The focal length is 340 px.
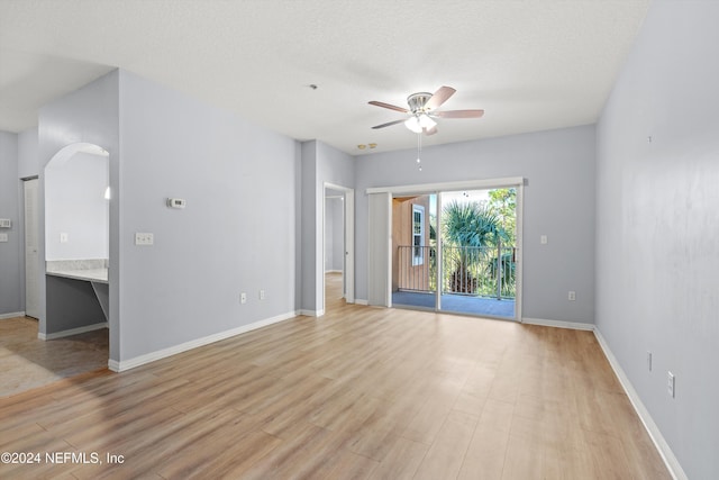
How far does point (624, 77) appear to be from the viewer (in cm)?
295

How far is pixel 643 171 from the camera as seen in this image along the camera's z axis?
237 centimetres

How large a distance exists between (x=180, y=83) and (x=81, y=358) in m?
2.96

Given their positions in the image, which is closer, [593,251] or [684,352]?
[684,352]

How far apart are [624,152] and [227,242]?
165 inches

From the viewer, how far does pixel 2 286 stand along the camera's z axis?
16.5ft

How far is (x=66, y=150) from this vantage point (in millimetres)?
3717

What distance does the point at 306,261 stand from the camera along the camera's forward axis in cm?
535

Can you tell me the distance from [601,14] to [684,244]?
169cm

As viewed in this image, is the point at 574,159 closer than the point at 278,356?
No

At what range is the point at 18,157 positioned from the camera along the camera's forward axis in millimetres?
5148

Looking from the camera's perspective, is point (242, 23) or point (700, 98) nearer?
point (700, 98)

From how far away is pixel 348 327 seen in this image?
4652 mm

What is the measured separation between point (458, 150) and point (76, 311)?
582 centimetres

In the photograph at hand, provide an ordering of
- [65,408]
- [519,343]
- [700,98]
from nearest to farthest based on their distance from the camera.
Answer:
[700,98], [65,408], [519,343]

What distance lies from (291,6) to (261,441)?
2813mm

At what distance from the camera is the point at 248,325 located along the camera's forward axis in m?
4.44

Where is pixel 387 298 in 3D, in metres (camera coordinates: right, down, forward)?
(0.49, 1.05, 6.03)

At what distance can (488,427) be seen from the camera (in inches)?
86.4

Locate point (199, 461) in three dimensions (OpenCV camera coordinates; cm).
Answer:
(-88, 122, 186)

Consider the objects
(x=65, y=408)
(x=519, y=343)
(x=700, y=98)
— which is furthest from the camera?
(x=519, y=343)

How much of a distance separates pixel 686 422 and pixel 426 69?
9.84 feet

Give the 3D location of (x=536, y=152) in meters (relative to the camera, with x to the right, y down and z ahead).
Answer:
(2.56, -1.27, 4.86)
